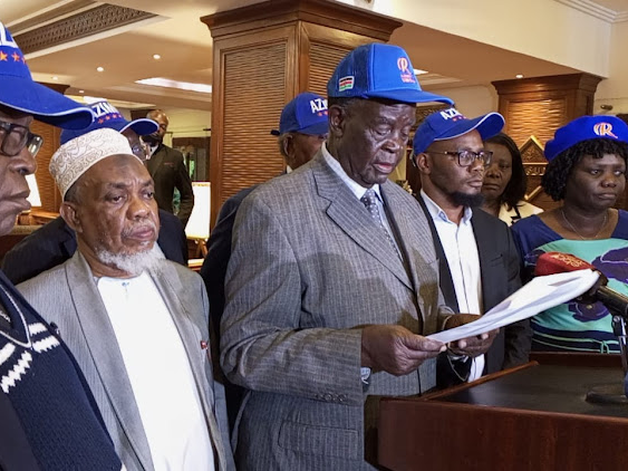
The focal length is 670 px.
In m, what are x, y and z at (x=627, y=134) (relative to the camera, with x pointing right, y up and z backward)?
(1.13, 0.36, -2.48)

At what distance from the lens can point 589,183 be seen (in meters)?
2.40

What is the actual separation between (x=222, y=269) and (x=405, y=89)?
814mm

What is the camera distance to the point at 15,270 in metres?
2.04

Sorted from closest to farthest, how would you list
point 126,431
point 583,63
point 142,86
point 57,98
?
point 57,98
point 126,431
point 583,63
point 142,86

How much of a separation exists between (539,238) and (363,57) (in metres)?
1.15

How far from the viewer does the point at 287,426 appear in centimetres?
152

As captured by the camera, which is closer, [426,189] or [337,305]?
[337,305]

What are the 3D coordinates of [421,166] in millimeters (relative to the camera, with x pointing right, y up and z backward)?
(405, 260, -2577)

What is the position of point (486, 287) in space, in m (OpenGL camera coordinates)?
(0.58, -0.18, -2.30)

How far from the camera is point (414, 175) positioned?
8.15 meters

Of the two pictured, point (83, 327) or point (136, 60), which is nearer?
point (83, 327)

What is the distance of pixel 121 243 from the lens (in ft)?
5.44

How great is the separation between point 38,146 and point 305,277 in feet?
2.22

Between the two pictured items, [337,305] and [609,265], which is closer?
[337,305]

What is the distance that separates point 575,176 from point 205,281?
136cm

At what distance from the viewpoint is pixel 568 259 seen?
152 centimetres

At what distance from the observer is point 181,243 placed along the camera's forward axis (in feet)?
8.03

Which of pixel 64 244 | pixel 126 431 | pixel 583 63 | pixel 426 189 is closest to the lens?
pixel 126 431

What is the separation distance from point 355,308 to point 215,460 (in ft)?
1.66

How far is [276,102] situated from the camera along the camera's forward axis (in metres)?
5.05

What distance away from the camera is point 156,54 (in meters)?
7.52

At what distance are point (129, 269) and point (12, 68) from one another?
2.68ft
